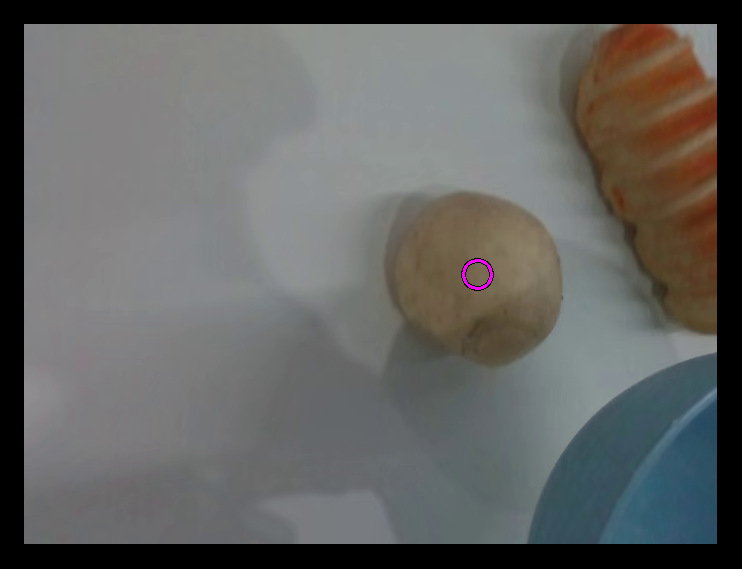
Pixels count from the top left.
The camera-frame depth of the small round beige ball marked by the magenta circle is 22.1 centimeters.
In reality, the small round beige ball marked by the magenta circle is 6.8 centimeters wide.
